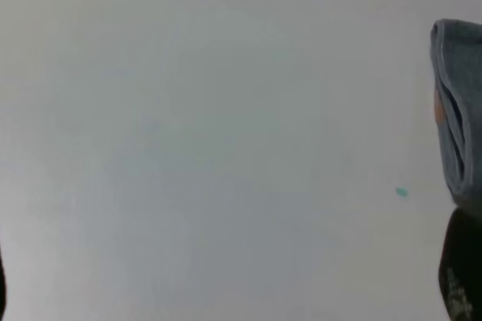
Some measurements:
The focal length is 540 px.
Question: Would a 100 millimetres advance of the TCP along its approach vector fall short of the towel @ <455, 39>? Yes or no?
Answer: yes

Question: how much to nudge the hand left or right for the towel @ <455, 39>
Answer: right: 205 millimetres

